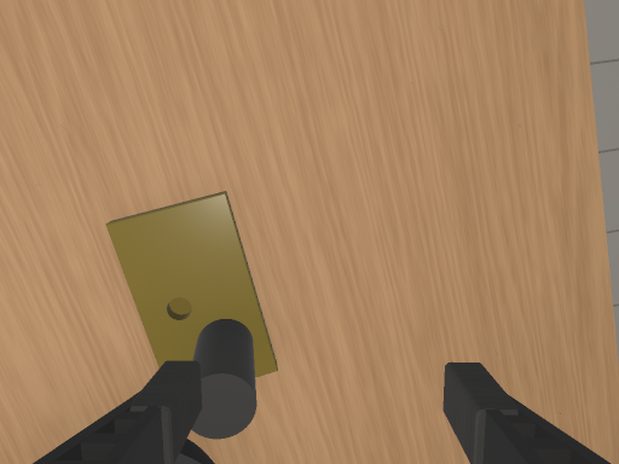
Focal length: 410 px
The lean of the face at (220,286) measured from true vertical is 90 deg.
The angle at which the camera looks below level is 75 deg.
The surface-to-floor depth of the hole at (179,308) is 6 mm.
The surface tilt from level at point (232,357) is 90 deg.
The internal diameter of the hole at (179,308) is 10 mm.
